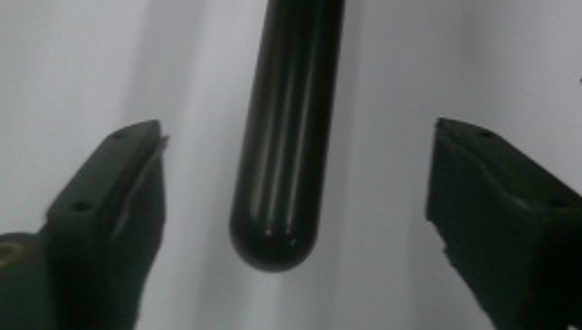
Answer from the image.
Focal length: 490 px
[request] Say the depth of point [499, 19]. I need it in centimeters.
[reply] 18.0 centimeters
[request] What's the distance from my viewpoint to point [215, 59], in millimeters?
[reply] 165 millimeters
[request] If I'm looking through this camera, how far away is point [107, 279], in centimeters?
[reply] 6.6 centimeters
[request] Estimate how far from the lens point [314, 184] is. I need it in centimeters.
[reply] 8.9 centimeters
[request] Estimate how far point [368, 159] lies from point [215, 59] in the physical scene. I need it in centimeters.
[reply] 6.2 centimeters
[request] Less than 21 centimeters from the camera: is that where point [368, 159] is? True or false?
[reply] True
